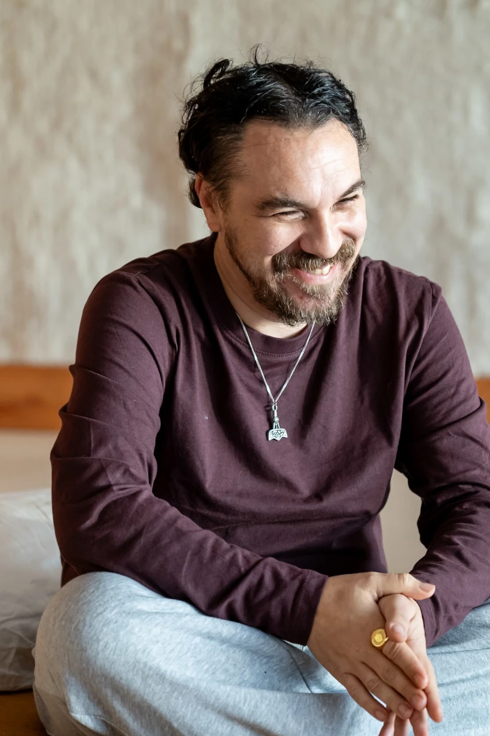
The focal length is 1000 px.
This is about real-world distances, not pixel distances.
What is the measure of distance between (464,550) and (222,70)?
888 millimetres

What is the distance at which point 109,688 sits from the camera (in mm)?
1235

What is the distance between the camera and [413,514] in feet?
11.0

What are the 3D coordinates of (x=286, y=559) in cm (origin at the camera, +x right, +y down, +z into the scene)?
(7, 30, 159)

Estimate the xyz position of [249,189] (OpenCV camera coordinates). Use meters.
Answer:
(0.01, -0.27, 1.54)

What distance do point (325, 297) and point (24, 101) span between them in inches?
114

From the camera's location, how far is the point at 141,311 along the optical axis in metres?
1.54

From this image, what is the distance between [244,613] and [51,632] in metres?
0.25

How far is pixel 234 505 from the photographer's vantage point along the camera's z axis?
5.04ft

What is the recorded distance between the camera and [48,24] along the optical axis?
4.02 meters

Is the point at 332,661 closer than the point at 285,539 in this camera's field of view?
Yes

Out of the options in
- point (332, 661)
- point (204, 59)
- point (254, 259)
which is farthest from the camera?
point (204, 59)

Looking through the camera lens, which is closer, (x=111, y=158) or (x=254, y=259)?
(x=254, y=259)

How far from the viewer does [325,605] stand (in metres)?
1.28

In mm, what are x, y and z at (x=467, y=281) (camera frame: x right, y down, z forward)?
(859, -333, 3893)

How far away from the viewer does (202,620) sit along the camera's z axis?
51.3 inches

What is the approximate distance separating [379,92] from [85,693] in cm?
308

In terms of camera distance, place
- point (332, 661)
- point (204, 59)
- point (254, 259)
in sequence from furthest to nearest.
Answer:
point (204, 59) → point (254, 259) → point (332, 661)

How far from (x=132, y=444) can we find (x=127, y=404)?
0.06 m

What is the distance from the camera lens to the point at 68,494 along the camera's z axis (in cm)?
140

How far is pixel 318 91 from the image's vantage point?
156 cm

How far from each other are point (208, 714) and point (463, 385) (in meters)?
0.71

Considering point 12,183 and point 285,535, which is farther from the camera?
point 12,183
